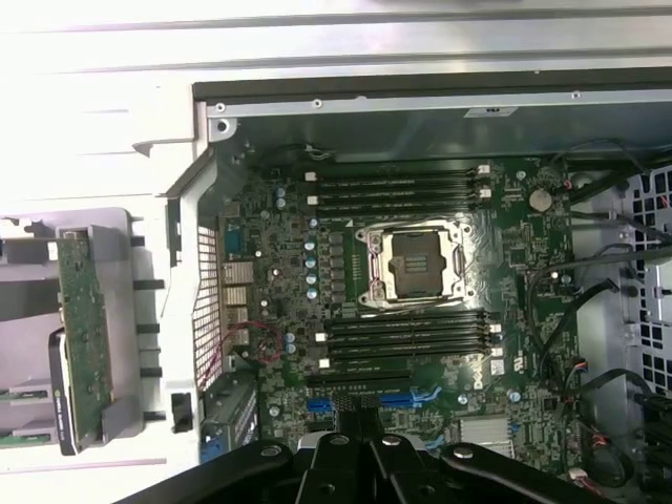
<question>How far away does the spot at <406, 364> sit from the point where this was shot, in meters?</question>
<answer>0.361 meters</answer>
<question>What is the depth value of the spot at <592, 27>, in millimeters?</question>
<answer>384 millimeters</answer>
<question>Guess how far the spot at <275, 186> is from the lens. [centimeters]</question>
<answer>36.1 centimeters</answer>
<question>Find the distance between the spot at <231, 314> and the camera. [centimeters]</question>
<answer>33.9 centimeters</answer>
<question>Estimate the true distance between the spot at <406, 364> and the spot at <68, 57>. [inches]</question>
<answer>16.4 inches</answer>
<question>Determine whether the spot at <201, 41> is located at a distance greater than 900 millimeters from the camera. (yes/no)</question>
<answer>no</answer>
